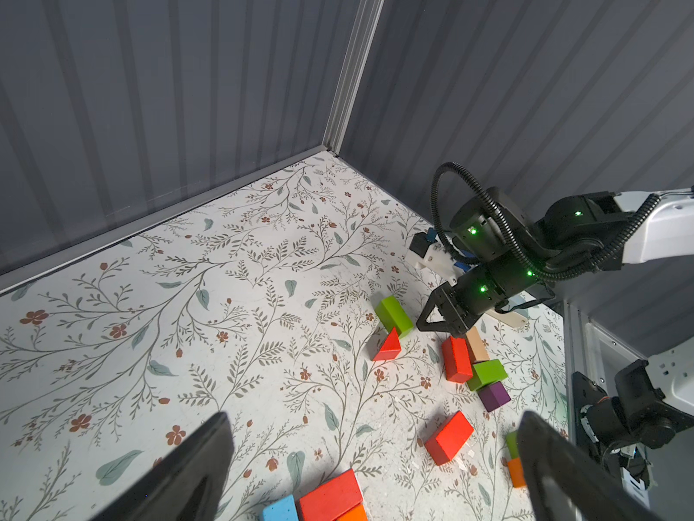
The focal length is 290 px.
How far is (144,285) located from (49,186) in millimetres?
140

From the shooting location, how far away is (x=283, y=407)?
0.35m

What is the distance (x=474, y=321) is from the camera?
389 millimetres

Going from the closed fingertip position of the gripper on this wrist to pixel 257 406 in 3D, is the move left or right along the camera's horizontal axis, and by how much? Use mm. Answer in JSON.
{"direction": "left", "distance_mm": 110}

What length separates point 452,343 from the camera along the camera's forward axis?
451 millimetres

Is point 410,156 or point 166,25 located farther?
point 410,156

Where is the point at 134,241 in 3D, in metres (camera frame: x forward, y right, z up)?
(0.433, -0.292, 0.025)

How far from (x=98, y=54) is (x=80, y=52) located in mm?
15

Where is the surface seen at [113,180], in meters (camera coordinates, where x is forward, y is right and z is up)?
(0.419, -0.309, 0.100)

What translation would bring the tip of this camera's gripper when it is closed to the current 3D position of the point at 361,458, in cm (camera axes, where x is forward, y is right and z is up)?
(24.5, 1.0, -16.6)

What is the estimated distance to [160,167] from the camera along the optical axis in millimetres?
464

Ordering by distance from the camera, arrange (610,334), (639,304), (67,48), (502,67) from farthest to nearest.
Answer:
(610,334), (639,304), (502,67), (67,48)

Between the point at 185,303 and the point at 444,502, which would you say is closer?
the point at 444,502

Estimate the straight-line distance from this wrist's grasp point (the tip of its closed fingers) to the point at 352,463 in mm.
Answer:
292

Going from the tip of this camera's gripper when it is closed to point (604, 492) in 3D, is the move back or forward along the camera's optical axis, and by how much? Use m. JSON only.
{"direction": "back", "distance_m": 0.037}

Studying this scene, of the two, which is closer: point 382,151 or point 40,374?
point 40,374

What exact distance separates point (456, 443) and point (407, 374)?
0.10 m

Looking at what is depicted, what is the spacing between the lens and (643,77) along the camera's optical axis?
1.472ft

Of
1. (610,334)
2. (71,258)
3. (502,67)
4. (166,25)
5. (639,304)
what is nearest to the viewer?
(166,25)

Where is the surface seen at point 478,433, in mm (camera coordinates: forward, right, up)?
(402, 190, -231)

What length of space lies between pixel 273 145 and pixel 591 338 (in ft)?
2.71

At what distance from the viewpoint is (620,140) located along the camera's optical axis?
0.50 meters

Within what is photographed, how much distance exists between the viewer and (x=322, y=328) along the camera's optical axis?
434 millimetres

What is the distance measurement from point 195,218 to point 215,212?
33 mm

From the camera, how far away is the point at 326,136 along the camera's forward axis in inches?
31.98

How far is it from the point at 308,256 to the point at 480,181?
446 millimetres

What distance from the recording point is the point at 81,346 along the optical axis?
335 millimetres
